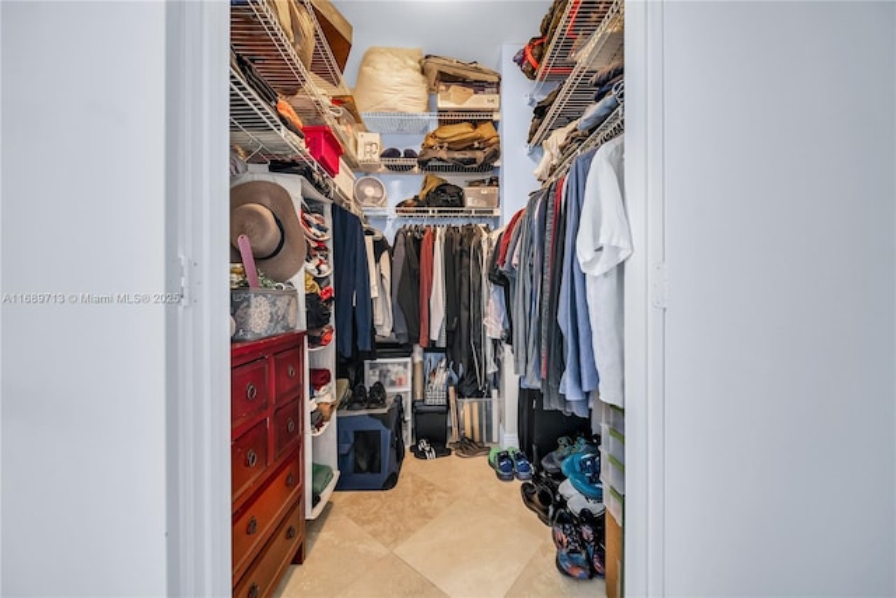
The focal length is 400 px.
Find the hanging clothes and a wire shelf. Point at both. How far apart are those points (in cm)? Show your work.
Hanging clothes: pixel (606, 262), depth ≈ 102.7 cm
Wire shelf: pixel (419, 168), depth ≈ 257.9 cm
Gap in the image plane ≈ 95.2 cm
Depth gap = 257.9 − 102.7 = 155.2 cm
Straight-line distance = √(gap in the image plane² + depth gap²) = √(95.2² + 155.2²) = 182.1 cm
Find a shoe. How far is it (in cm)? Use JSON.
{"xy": [570, 546], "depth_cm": 137.7}
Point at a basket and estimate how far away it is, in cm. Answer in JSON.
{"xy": [263, 313], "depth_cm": 124.4}
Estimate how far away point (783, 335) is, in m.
0.721
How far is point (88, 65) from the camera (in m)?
0.619
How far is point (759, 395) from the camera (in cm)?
72.5
